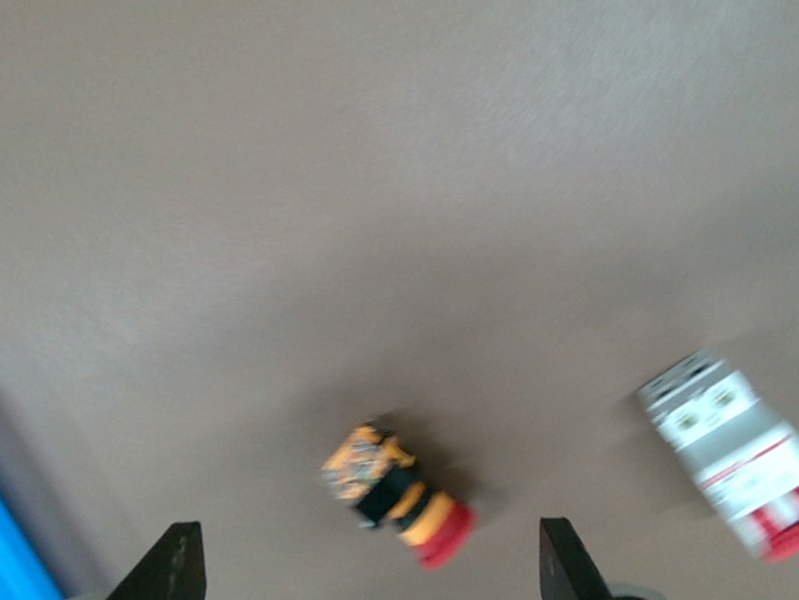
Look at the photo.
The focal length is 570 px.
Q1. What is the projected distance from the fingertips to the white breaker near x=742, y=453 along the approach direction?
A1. 5.3cm

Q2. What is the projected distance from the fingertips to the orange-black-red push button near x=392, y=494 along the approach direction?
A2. 11.4cm

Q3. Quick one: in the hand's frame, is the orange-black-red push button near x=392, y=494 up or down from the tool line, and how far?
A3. Down 3.9cm

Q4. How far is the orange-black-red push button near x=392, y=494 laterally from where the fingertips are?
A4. Right 0.4cm

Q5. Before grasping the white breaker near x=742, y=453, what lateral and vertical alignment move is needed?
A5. Right 13.9cm / up 0.3cm

